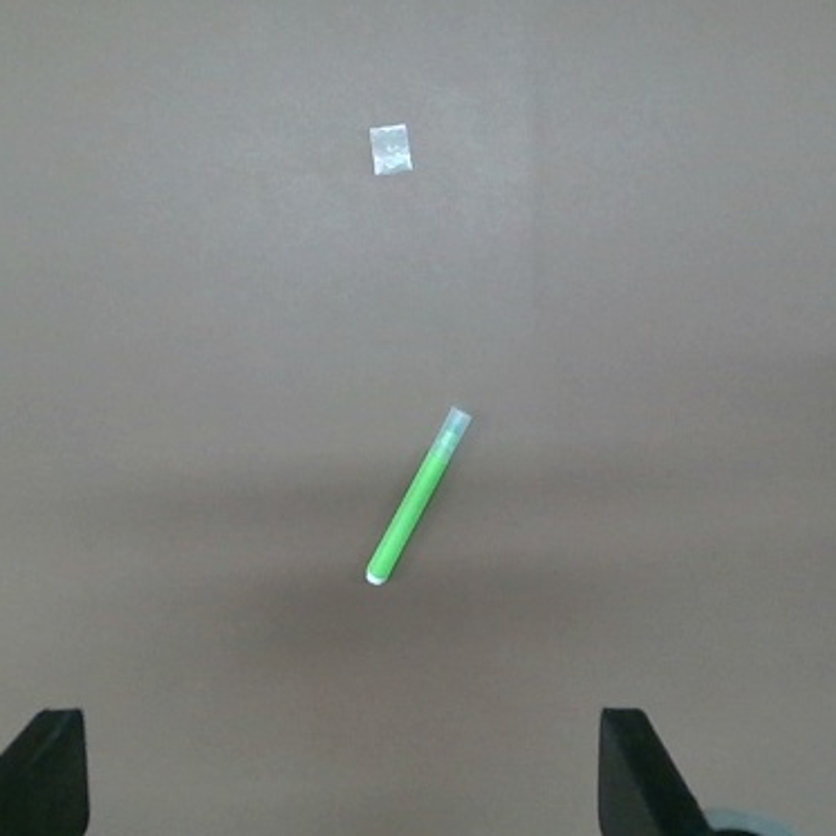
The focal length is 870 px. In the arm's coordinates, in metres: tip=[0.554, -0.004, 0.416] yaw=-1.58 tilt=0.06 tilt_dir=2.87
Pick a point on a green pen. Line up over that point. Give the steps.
Green pen: pixel (415, 500)
Going straight down, the gripper lands at: (394, 397)
Gap right in the picture: about 0.013 m
Gap up in the picture: about -0.068 m
Picture right, in the arm's axes = (cos(yaw), sin(yaw)) = (cos(-1.58), sin(-1.58)) = (-0.009, -1.000)
Picture up, in the arm's axes = (-sin(yaw), cos(yaw)) = (1.000, -0.009)
Move = gap right * picture right + gap up * picture up = 0.013 * (-0.009, -1.000) + (-0.068) * (1.000, -0.009) = (-0.068, -0.012) m
Target = tip + move = (0.554, -0.004) + (-0.068, -0.012) = (0.486, -0.016) m
Length of the move = sqrt((-0.068)^2 + (-0.012)^2) = 0.069 m
Lined up already (within 0.02 m)? 0.069 >= 0.02, so no
